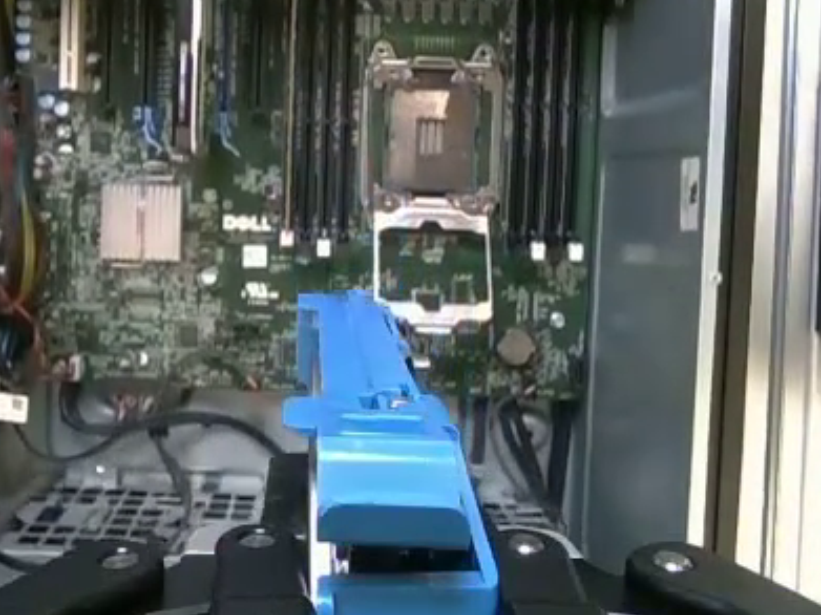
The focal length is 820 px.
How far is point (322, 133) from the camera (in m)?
0.453
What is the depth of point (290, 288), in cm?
46.0
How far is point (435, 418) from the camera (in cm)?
11.9
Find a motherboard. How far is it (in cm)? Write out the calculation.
Pixel: (313, 76)
Edges: (37, 113), (592, 120)
Apparent size = √((592 − 37)² + (120 − 113)²) = 555 px
True size ≈ 30.4 cm
Depth = focal length × true size ÷ apparent size = 820 × 30.4 ÷ 555 = 44.9 cm
